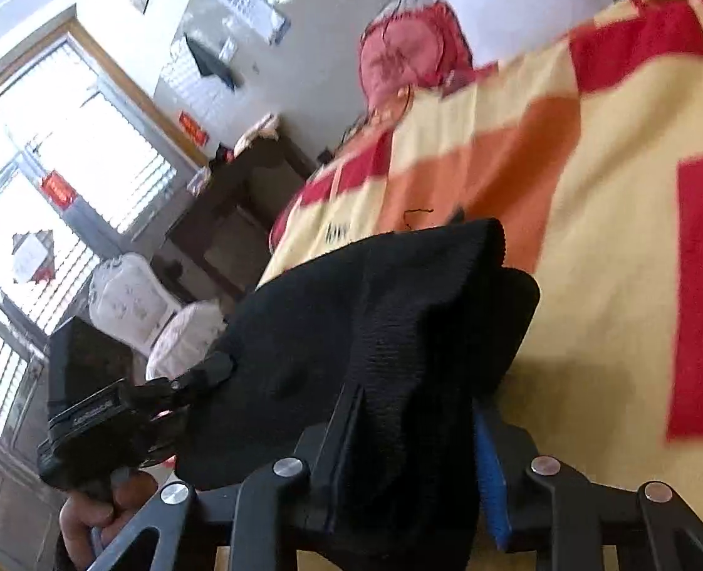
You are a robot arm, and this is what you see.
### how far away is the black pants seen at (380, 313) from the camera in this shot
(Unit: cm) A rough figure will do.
13 cm

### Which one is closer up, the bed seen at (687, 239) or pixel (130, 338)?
The bed seen at (687, 239)

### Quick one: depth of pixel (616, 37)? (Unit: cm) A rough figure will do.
21 cm

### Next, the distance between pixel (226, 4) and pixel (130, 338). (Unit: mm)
1855 mm

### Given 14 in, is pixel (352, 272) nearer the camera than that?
Yes

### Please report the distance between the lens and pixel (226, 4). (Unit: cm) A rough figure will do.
149 cm

